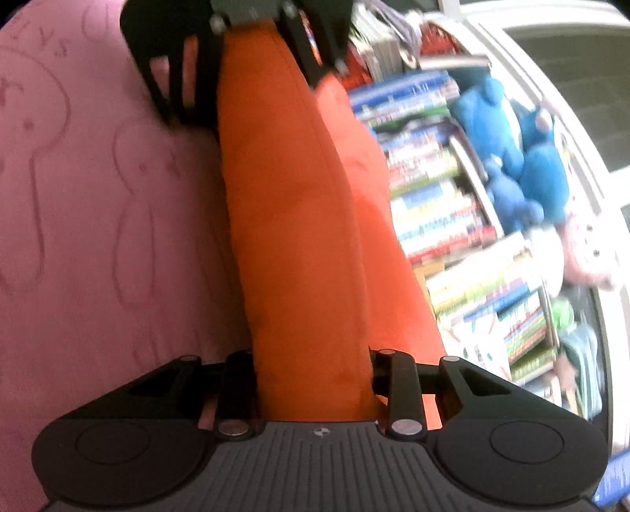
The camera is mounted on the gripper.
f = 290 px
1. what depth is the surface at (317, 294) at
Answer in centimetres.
Its depth is about 8.7 centimeters.
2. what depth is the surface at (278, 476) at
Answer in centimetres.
Its depth is about 4.2 centimeters.
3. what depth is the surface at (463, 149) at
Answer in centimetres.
Its depth is about 43.6 centimeters.
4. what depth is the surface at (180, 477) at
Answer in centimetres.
Its depth is about 3.8 centimeters.
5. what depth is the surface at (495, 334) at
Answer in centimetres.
Its depth is about 37.0 centimeters.
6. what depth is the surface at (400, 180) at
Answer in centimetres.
Its depth is about 48.4 centimeters.
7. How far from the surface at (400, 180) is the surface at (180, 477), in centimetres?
51.2 centimeters or so.
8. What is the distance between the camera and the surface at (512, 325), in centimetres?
Depth: 41.8 centimeters.
